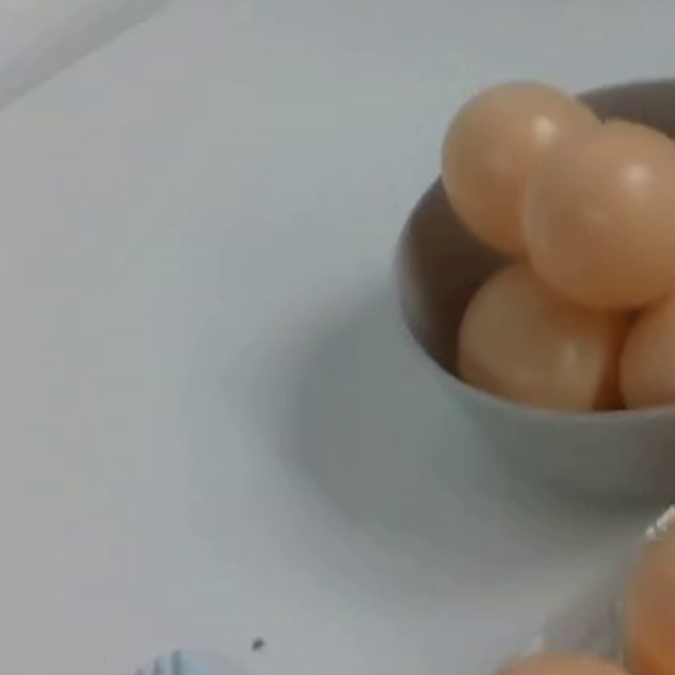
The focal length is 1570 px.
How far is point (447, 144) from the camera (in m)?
0.404
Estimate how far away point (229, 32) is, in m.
0.647
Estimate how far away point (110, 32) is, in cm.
67.7
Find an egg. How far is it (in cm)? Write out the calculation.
Location: (613, 203)
Edges: (615, 123), (615, 307)
Size in the image = 307 - 123 = 184 px
Real size: about 4.4 cm
Distance = focal length * real size / size in the image = 1570 * 4.4 / 184 = 37.5 cm
